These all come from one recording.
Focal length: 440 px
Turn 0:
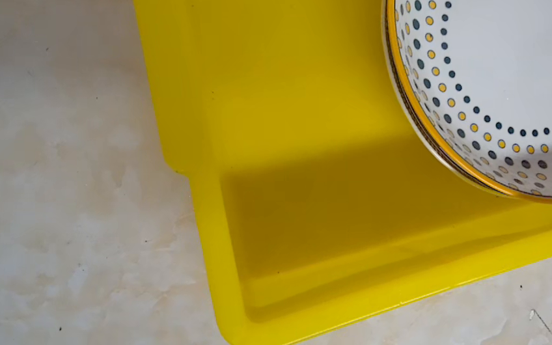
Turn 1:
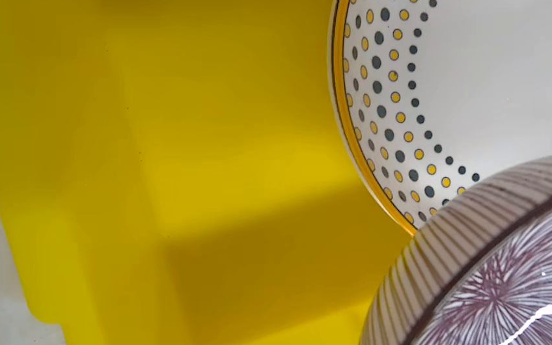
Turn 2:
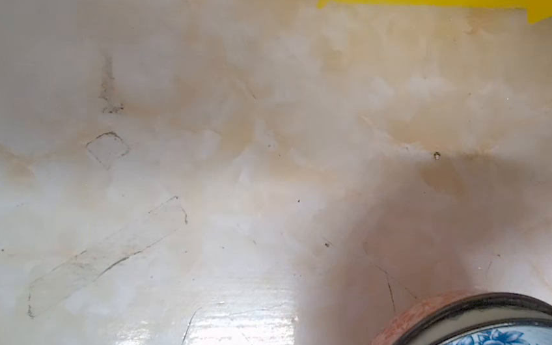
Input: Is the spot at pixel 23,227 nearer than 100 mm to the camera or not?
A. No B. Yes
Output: A
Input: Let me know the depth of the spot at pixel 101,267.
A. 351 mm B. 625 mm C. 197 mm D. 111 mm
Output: C
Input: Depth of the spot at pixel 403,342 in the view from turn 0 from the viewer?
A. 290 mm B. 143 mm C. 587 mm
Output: A
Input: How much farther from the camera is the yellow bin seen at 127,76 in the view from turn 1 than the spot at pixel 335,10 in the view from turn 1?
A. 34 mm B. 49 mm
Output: B
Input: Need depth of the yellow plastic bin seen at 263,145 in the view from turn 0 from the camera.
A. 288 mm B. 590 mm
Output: A
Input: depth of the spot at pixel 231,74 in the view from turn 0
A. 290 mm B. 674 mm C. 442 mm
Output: A
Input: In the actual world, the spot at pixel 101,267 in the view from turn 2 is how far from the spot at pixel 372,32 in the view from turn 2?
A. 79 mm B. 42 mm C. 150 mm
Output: C
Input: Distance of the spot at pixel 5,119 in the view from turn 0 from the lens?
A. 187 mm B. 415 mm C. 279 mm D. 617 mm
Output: C
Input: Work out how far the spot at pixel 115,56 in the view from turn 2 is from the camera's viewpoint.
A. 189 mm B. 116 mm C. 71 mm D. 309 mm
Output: A
